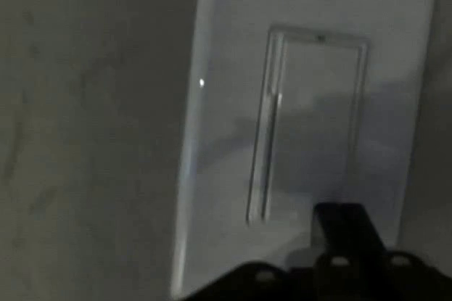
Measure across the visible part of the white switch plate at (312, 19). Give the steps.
Real size ≈ 8.0 cm
Edges: (187, 111), (411, 143)
Size in pixels = √((411 − 187)² + (143 − 111)²) = 226 px
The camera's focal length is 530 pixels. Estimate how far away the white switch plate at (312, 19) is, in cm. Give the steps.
Distance = focal length × real size ÷ size in pixels = 530 × 8.0 ÷ 226 = 18.8 cm
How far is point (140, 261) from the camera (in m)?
0.181
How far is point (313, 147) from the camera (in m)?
0.183
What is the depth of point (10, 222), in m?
0.170
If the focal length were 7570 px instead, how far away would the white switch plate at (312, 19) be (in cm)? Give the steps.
Distance = focal length × real size ÷ size in pixels = 7570 × 8.0 ÷ 226 = 268.0 cm
